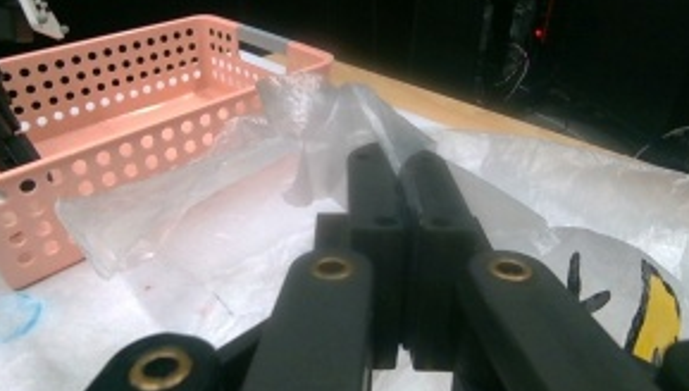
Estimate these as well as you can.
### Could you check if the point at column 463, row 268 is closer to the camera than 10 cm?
yes

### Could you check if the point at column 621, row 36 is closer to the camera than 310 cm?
yes

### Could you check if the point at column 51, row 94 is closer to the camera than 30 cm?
no

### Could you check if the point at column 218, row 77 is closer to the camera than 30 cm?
no

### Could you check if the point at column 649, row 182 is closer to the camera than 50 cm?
yes

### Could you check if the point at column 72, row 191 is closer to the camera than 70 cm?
yes

